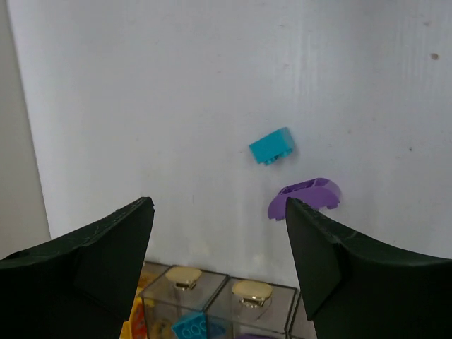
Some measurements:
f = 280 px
Q: The location of the purple lego near x=319, y=192: how do I move the teal lego near x=275, y=146 there, using the camera's left/right, up/down and forward/back?
A: 3.6 cm to the right, 3.9 cm down, 0.6 cm back
Q: Is the teal lego near x=275, y=146 broader than 0.9 cm?
A: Yep
